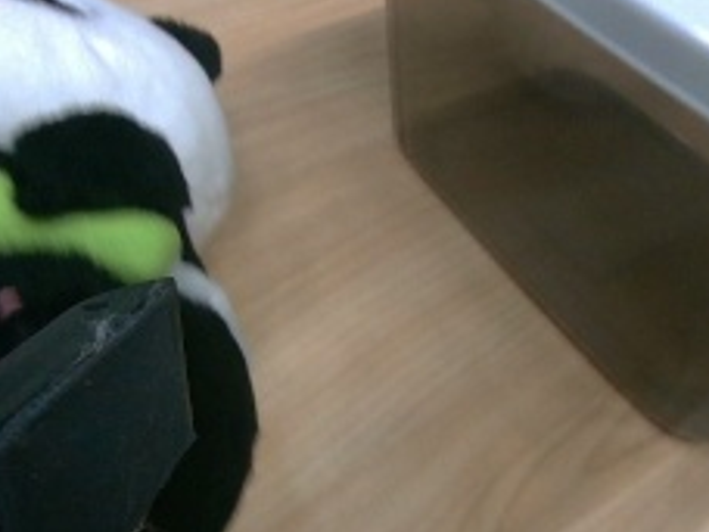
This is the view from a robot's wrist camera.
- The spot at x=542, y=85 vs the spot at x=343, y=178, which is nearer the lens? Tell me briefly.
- The spot at x=542, y=85, I think.
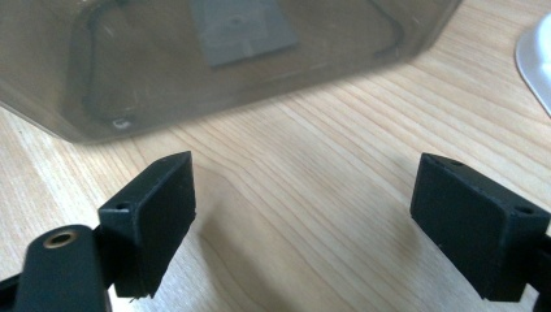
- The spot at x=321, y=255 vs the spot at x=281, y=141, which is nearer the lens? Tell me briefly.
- The spot at x=321, y=255, I think.
